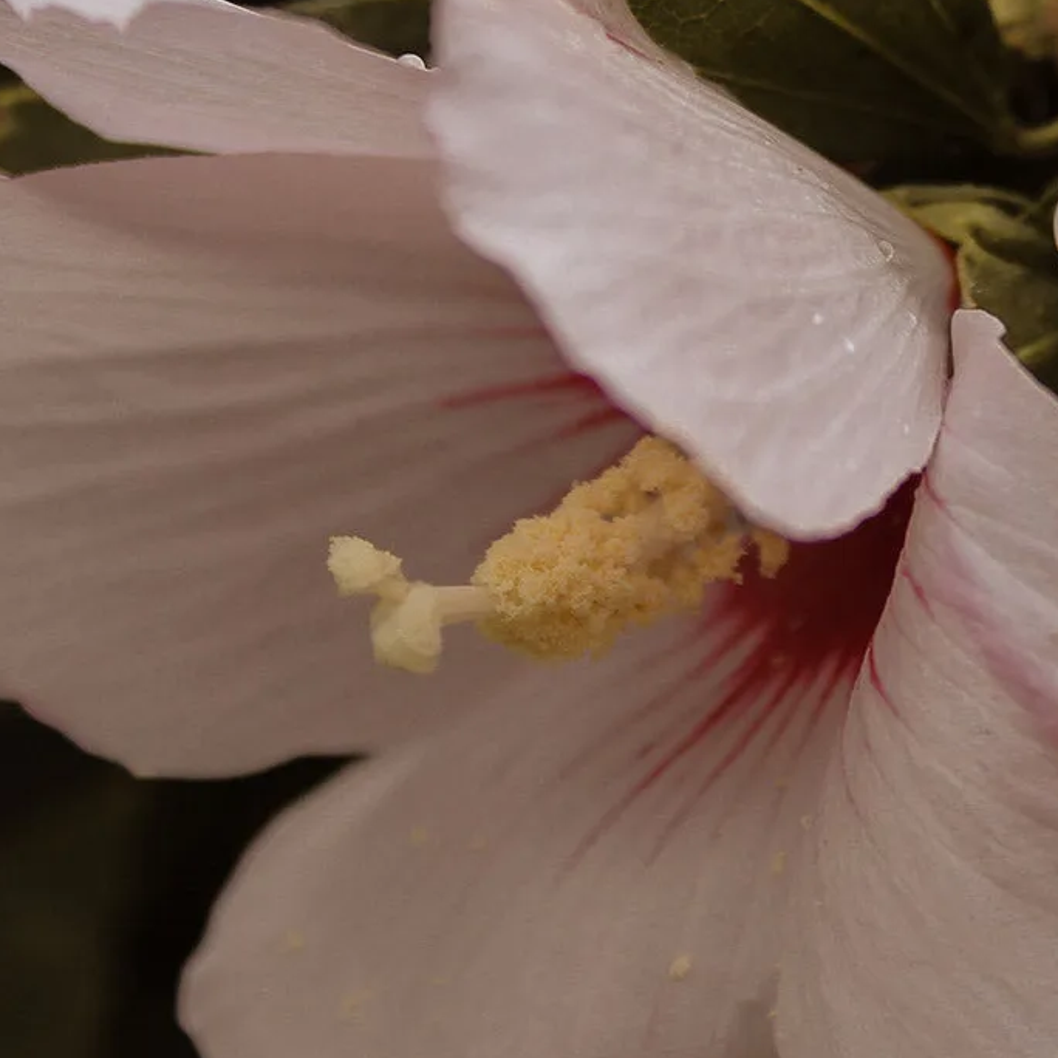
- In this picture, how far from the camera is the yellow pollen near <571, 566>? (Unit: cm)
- 16.4 cm
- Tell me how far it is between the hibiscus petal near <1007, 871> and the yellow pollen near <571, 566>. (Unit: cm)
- 3.1 cm
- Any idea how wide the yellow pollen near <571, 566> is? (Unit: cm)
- 0.8 cm
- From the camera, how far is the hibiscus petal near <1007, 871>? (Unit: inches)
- 5.8 in
